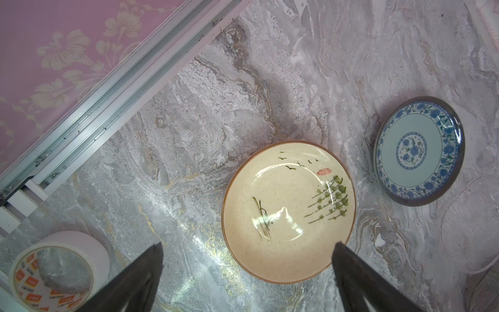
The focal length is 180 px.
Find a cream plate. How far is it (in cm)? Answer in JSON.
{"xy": [288, 209], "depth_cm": 24.9}
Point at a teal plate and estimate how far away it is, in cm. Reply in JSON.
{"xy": [418, 156], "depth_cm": 27.3}
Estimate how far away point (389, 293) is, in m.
0.06
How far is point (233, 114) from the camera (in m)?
0.23
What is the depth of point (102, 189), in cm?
22.1
